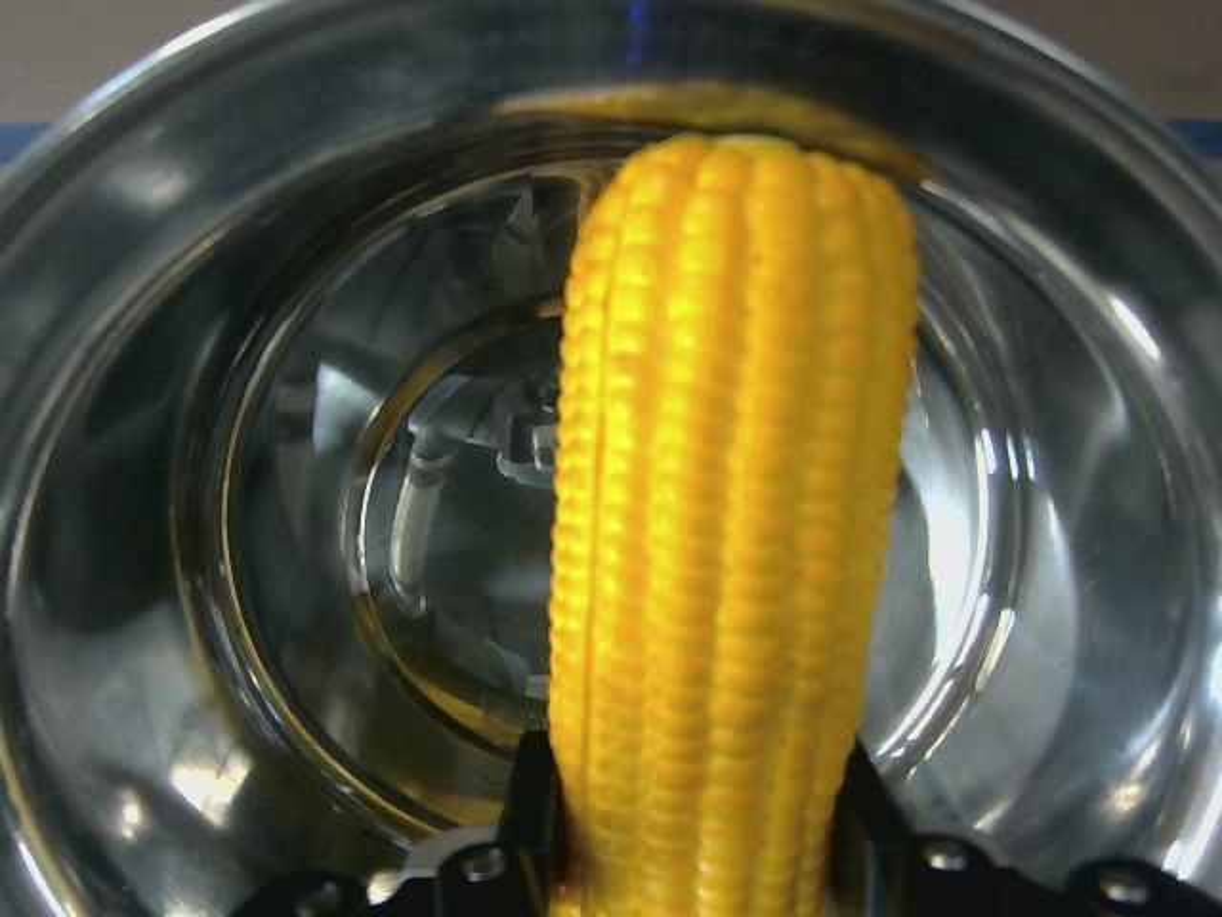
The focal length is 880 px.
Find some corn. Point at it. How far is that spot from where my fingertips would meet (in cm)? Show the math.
Where the fingertips would meet: pixel (684, 778), depth: about 16.0 cm
Corn: pixel (739, 295), depth: about 10.8 cm
Forward = object depth - fingertip depth = 10.8 - 16.0 = -5.2 cm
Right of the fingertips: about 0.3 cm
Down from the fingertips: about -7.8 cm
Total distance = sqrt(forward^2 + right^2 + down^2) = sqrt((-5.2)^2 + 0.3^2 + (-7.8)^2) = 9.4 cm
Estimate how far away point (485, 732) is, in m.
0.236
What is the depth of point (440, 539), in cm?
22.4
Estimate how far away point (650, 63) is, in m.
0.118
